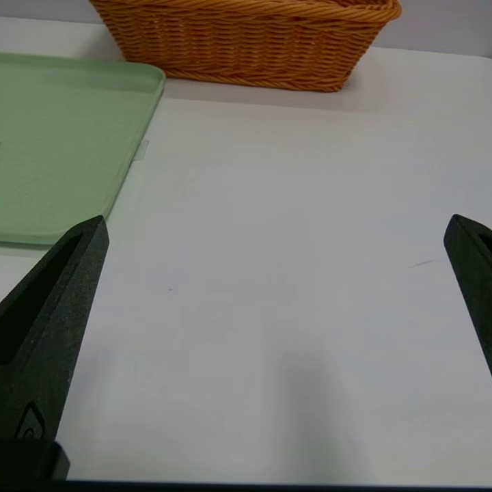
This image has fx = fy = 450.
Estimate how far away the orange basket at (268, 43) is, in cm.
43.4
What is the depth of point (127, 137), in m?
0.358
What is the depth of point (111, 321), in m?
0.224
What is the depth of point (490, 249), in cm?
10.2
